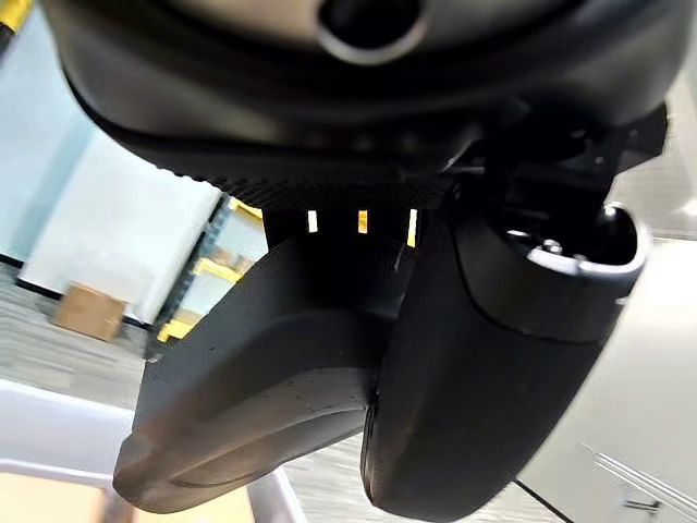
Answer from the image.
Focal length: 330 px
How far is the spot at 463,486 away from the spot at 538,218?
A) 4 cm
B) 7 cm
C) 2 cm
B
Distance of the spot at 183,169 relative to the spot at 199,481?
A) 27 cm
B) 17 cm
B
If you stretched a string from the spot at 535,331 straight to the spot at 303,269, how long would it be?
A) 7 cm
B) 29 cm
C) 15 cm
A
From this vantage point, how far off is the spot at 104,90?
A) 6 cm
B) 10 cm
A
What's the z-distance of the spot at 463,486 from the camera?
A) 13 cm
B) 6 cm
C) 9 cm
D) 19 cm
C
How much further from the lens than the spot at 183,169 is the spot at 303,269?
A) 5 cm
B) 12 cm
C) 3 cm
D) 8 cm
A
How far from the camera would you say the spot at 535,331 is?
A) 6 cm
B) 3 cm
A
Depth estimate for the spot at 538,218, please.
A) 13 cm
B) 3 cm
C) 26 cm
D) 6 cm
D
